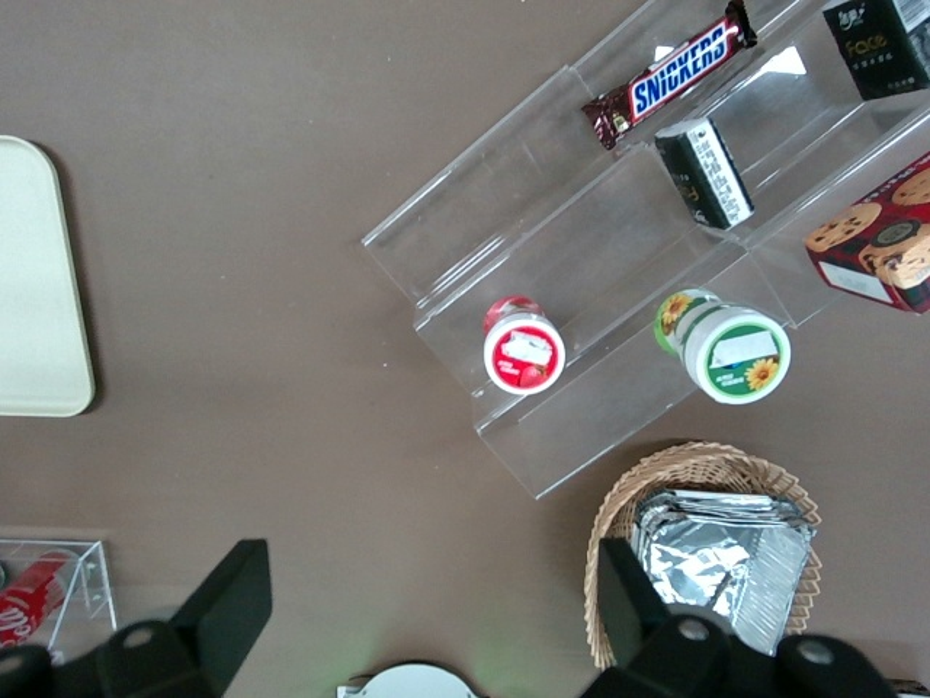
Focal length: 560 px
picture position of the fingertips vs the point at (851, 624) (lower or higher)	higher
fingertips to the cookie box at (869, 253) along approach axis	179 mm
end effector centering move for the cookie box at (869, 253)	238 mm to the right; 87 mm up
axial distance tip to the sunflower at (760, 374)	170 mm
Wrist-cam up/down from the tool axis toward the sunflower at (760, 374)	up
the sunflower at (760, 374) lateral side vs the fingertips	right
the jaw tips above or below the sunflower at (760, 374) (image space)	below
